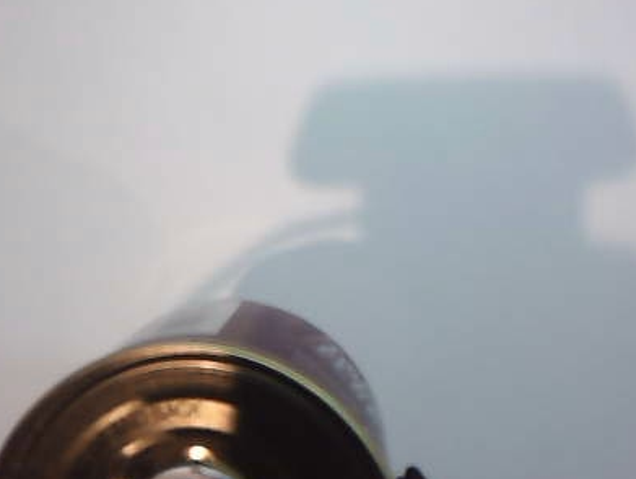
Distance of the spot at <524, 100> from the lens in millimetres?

193 mm.

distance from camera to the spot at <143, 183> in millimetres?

203 mm.

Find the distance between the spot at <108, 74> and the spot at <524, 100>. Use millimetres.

113 mm.

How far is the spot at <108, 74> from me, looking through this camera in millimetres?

204 mm.

